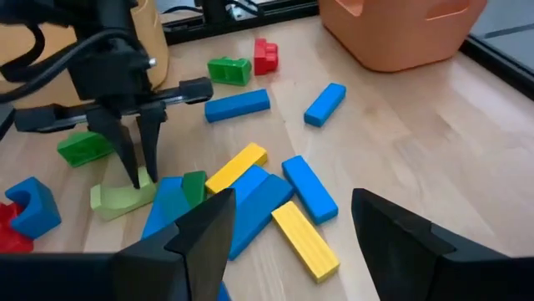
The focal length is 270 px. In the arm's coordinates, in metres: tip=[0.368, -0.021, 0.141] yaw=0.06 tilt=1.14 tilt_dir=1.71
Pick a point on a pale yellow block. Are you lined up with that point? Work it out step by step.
Pale yellow block: at (315, 254)
Where the gripper would land, going straight down: below the picture
Offset right in the picture ~ 0.006 m
Offset up in the picture ~ 0.033 m
Picture right, in the arm's axes = (cos(yaw), sin(yaw)) = (cos(0.06), sin(0.06)) = (0.998, 0.060)
Picture up, in the arm's axes = (-sin(yaw), cos(yaw)) = (-0.060, 0.998)
Move = offset right * picture right + offset up * picture up = 0.006 * (0.998, 0.060) + 0.033 * (-0.060, 0.998) = (0.004, 0.033) m
Goal = tip + move = (0.368, -0.021) + (0.004, 0.033) = (0.372, 0.012) m
Length of the move = sqrt(0.004**2 + 0.033**2) = 0.033 m
Lined up (within 0.02 m)? 0.033 >= 0.02, so no
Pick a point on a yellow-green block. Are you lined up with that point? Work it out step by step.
Yellow-green block: at (113, 201)
Where the gripper would land, going straight down: below the picture
Offset right in the picture ~ -0.198 m
Offset up in the picture ~ 0.097 m
Picture right, in the arm's axes = (cos(yaw), sin(yaw)) = (cos(0.06), sin(0.06)) = (0.998, 0.060)
Picture up, in the arm's axes = (-sin(yaw), cos(yaw)) = (-0.060, 0.998)
Move = offset right * picture right + offset up * picture up = -0.198 * (0.998, 0.060) + 0.097 * (-0.060, 0.998) = (-0.203, 0.085) m
Goal = tip + move = (0.368, -0.021) + (-0.203, 0.085) = (0.165, 0.064) m
Length of the move = sqrt((-0.203)**2 + 0.085**2) = 0.220 m
Lined up (within 0.02 m)? 0.220 >= 0.02, so no
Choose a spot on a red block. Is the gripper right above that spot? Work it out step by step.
Red block: at (265, 49)
Where the gripper would land, going straight down: below the picture
Offset right in the picture ~ -0.036 m
Offset up in the picture ~ 0.358 m
Picture right, in the arm's axes = (cos(yaw), sin(yaw)) = (cos(0.06), sin(0.06)) = (0.998, 0.060)
Picture up, in the arm's axes = (-sin(yaw), cos(yaw)) = (-0.060, 0.998)
Move = offset right * picture right + offset up * picture up = -0.036 * (0.998, 0.060) + 0.358 * (-0.060, 0.998) = (-0.057, 0.355) m
Goal = tip + move = (0.368, -0.021) + (-0.057, 0.355) = (0.311, 0.334) m
Length of the move = sqrt((-0.057)**2 + 0.355**2) = 0.360 m
Lined up (within 0.02 m)? 0.360 >= 0.02, so no
